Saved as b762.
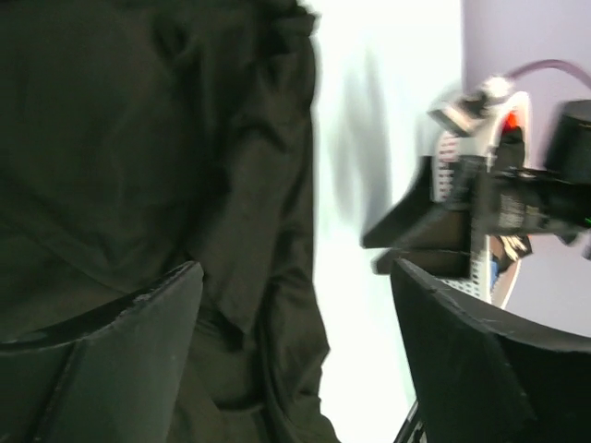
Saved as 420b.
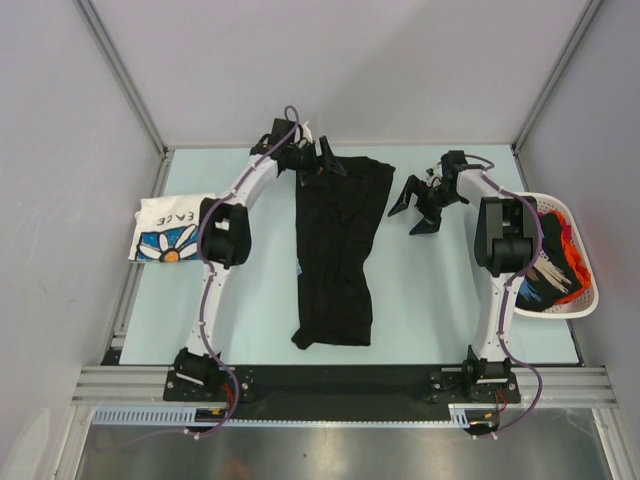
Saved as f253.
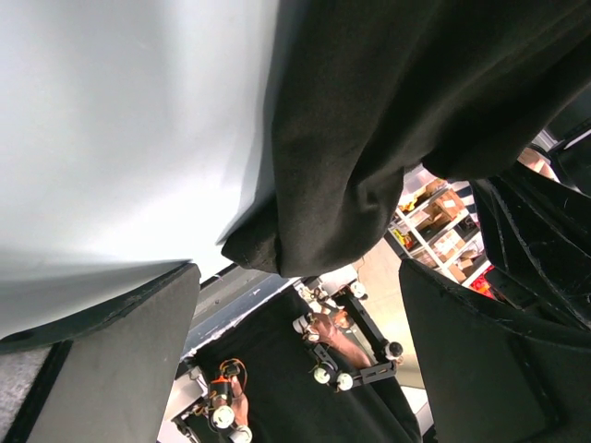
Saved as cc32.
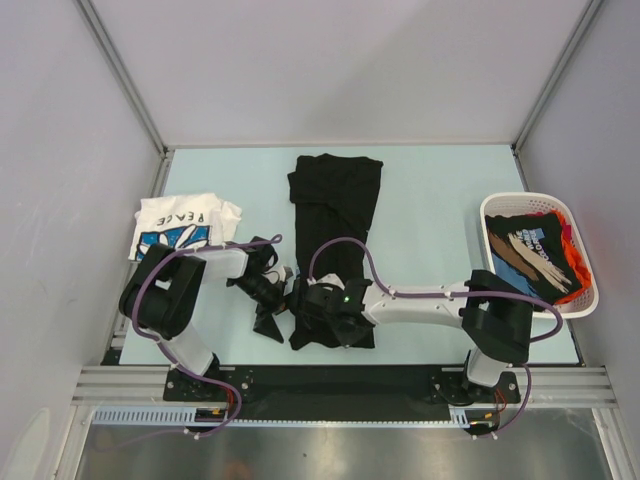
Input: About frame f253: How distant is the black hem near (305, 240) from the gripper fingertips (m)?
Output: 0.013 m.
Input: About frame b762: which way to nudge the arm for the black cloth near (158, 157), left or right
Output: Left.
